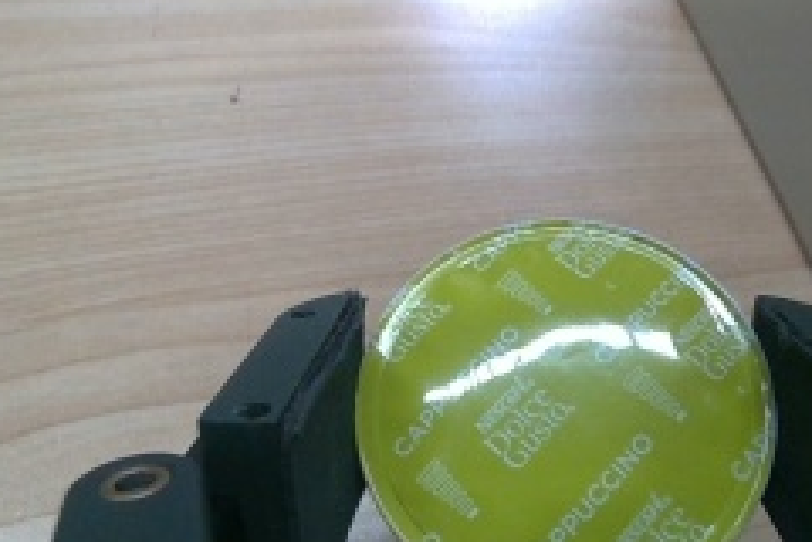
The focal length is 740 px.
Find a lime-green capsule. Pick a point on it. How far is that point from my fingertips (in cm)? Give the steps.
Where the fingertips would meet: at (543, 330), depth ≈ 10.8 cm
Lime-green capsule: at (563, 418), depth ≈ 8.3 cm
Forward = object depth - fingertip depth = 8.3 - 10.8 = -2.5 cm
Right of the fingertips ≈ 0.1 cm
Down from the fingertips ≈ 1.1 cm
Total distance = √(forward² + right² + down²) = √((-2.5)² + 0.1² + 1.1²) = 2.7 cm
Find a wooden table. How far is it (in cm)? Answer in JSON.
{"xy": [49, 174], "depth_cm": 17.6}
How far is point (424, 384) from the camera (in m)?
0.085
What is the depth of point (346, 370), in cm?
9.0
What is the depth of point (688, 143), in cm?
19.7
